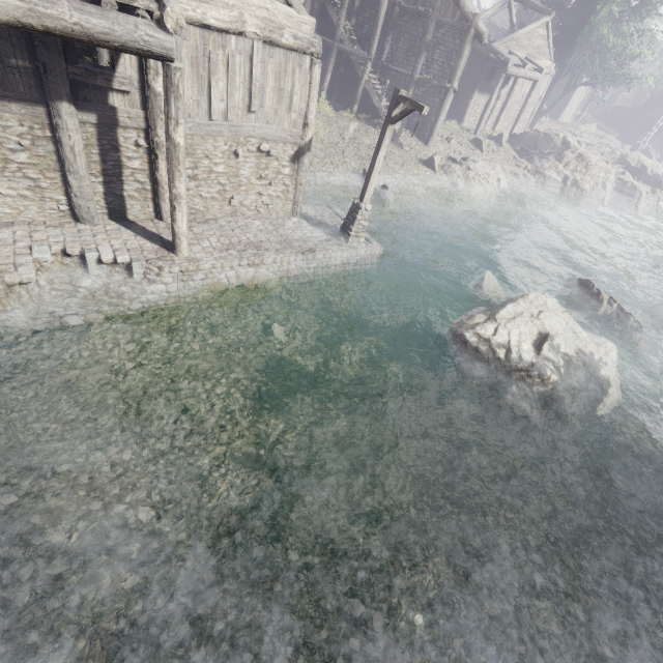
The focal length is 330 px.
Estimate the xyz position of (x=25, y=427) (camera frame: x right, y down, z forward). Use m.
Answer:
(-6.05, 1.89, 6.55)

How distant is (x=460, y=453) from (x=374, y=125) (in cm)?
2191

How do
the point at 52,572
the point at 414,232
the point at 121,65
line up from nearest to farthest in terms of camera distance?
the point at 52,572 < the point at 121,65 < the point at 414,232

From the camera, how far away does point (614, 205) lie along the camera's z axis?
3244cm

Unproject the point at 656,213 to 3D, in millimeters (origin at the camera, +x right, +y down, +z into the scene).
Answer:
(33218, -12026, 33906)

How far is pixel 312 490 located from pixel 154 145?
9910 millimetres

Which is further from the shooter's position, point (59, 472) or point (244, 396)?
point (244, 396)

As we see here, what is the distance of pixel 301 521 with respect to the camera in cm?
650

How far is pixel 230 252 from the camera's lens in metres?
10.5

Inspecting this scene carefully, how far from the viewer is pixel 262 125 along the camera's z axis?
34.9 feet

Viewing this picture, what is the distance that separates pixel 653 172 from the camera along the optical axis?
33156 mm

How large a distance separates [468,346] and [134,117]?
11112 mm

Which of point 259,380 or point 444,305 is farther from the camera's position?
point 444,305

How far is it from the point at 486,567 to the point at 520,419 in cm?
437

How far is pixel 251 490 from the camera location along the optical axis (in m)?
6.71

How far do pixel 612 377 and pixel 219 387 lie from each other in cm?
1278

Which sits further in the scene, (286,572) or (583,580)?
(583,580)

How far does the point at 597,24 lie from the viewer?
28.5 m

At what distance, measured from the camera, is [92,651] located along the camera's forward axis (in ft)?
15.4

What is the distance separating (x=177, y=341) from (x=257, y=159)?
6.83m

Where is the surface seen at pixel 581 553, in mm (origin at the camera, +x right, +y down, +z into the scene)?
(5392, 4789, 7145)

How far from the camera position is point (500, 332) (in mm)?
10109

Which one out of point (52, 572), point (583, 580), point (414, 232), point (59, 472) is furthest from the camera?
point (414, 232)
